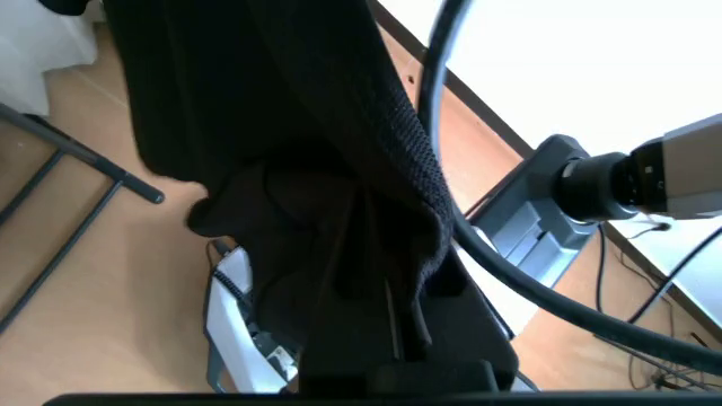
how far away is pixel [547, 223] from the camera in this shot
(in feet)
1.6 ft
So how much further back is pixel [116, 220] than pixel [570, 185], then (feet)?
2.1 ft
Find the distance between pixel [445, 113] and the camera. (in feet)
5.0 ft
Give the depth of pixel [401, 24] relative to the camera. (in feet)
4.7 ft
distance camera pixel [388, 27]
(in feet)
4.9 ft
